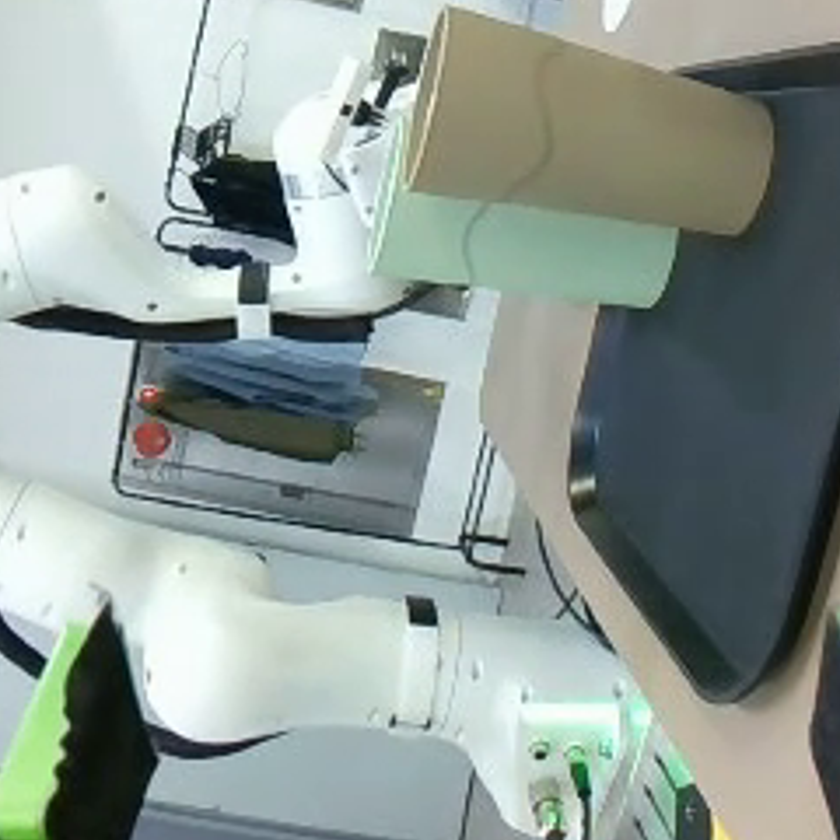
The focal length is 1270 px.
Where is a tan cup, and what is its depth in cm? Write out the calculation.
Pixel: (533, 117)
Endpoints: (578, 213), (609, 58)
Size in the image = √((609 - 578)² + (213 - 58)²) = 158 px
Actual size ≈ 6.9 cm
Depth = focal length × actual size / size in the image = 1270 × 6.9 / 158 = 55.5 cm
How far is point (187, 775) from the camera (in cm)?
433.3
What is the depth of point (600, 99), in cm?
53.9
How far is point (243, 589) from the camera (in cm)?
96.3
